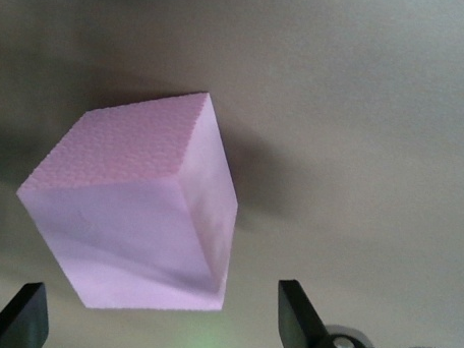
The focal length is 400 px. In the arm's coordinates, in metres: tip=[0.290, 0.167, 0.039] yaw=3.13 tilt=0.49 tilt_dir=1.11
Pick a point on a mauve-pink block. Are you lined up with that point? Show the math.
Mauve-pink block: at (131, 219)
Spot straight below the gripper: (186, 214)
Offset right in the image ≈ -0.005 m
Offset up in the image ≈ 0.050 m
Image right, in the arm's axes = (cos(yaw), sin(yaw)) = (cos(3.13), sin(3.13)) = (-1.000, 0.012)
Image up, in the arm's axes = (-sin(yaw), cos(yaw)) = (-0.012, -1.000)
Move = offset right · image right + offset up · image up = -0.005 · (-1.000, 0.012) + 0.050 · (-0.012, -1.000) = (0.004, -0.050) m
Goal = tip + move = (0.290, 0.167) + (0.004, -0.050) = (0.294, 0.117) m
Length of the move = √(0.004² + (-0.050)²) = 0.050 m
Lined up (within 0.02 m)? 0.050 ≥ 0.02, so no
